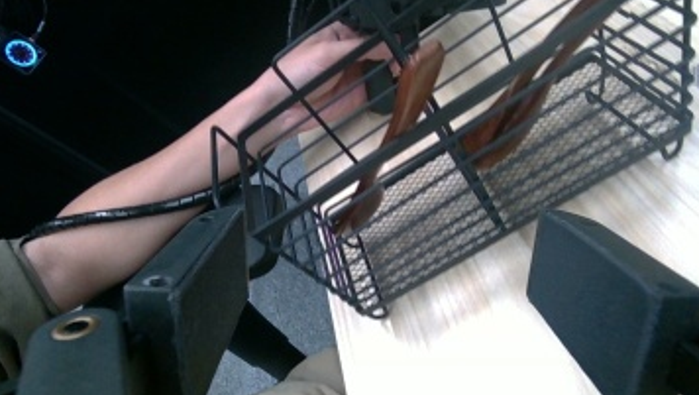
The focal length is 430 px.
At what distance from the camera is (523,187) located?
10.82 inches

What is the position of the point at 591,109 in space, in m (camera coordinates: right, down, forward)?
(0.158, -0.058, 0.278)

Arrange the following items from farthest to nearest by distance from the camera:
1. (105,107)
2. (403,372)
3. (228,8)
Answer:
(105,107)
(228,8)
(403,372)

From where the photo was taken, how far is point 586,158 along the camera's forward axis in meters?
0.255

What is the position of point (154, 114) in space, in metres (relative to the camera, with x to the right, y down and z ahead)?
(-0.552, -0.233, 1.200)

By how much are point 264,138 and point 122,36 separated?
35.55 inches

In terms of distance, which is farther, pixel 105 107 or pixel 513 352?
pixel 105 107

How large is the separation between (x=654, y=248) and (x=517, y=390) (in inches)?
3.99

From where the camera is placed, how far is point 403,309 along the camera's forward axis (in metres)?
0.277

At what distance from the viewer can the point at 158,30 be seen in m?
1.026

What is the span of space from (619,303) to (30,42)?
1.199 m

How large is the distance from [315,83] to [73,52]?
1068 millimetres

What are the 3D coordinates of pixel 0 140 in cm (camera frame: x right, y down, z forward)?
(-76.6, -12.5, 92.7)

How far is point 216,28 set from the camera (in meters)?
1.044

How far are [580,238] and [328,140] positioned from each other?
1.125 feet

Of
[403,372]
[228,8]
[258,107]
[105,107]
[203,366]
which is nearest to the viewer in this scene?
[203,366]

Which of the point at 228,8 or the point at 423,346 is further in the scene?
the point at 228,8

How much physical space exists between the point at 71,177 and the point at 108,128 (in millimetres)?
159

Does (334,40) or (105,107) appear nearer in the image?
(334,40)

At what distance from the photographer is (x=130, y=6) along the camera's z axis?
3.199 ft

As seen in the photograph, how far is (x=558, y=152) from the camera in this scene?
0.275 metres

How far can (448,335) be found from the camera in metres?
0.252

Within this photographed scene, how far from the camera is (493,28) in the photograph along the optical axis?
37.1 cm
